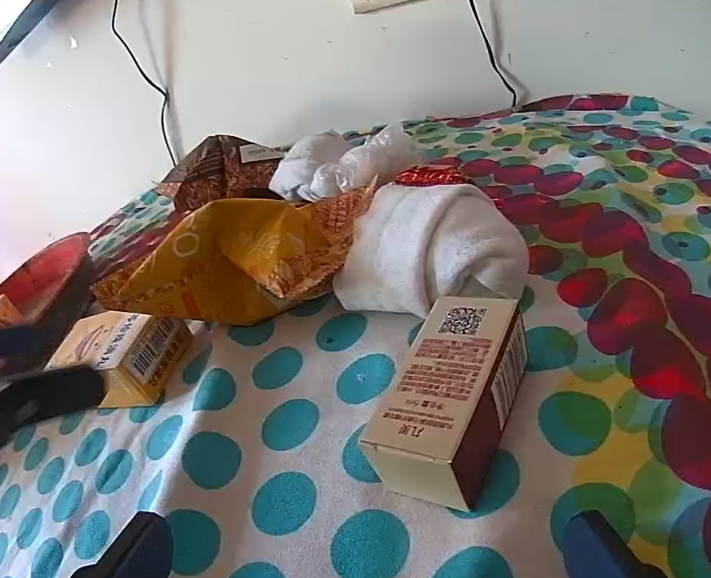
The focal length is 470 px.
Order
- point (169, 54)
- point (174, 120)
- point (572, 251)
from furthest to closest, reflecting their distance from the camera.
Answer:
point (174, 120), point (169, 54), point (572, 251)

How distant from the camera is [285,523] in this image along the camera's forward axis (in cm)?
13.5

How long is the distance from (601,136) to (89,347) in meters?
0.351

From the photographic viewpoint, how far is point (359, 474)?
0.464 ft

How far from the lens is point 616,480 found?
106 mm

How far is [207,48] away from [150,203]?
200mm

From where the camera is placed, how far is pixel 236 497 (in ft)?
0.491

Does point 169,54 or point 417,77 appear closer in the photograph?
point 417,77

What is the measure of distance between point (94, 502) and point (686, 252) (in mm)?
290

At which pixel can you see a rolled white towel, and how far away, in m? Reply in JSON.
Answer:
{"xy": [431, 255], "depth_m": 0.167}

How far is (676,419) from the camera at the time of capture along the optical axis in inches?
4.14

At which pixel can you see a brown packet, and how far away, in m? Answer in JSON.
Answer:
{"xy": [211, 171], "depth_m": 0.336}

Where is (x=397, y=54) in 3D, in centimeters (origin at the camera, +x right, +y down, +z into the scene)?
(3.5, -21.4, 38.0)

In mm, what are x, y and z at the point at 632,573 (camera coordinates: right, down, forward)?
(54, 52, 65)

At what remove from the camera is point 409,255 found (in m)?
0.170

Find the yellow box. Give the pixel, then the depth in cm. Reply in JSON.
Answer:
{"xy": [128, 353], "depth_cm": 20.1}

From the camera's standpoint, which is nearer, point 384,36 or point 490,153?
point 490,153

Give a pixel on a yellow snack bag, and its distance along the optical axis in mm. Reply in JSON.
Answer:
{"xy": [234, 255], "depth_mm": 207}

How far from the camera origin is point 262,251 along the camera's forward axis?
194mm

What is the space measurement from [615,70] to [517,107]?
0.094 meters

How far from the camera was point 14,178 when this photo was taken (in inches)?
28.02
